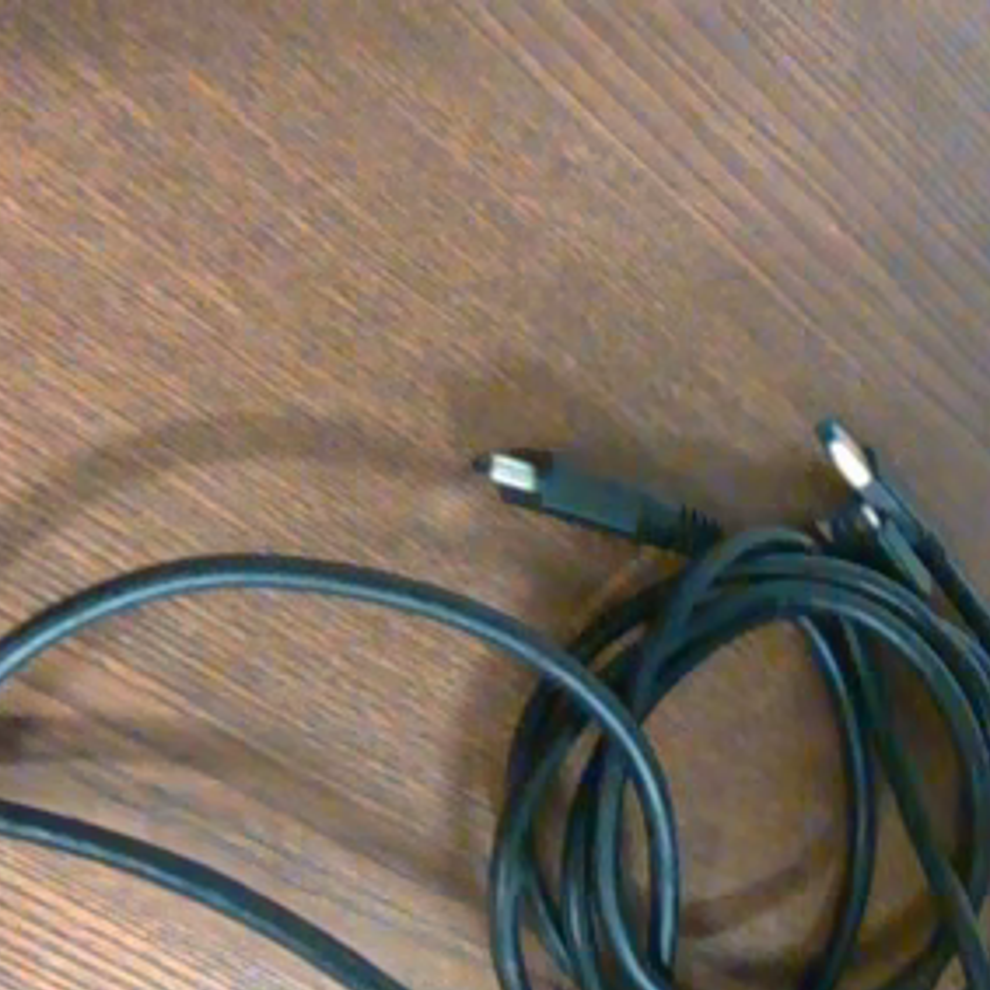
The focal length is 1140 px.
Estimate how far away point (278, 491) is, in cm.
20.7
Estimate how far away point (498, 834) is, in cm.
21.6
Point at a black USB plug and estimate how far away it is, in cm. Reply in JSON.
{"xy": [589, 501], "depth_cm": 22.0}
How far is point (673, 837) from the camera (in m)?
0.214
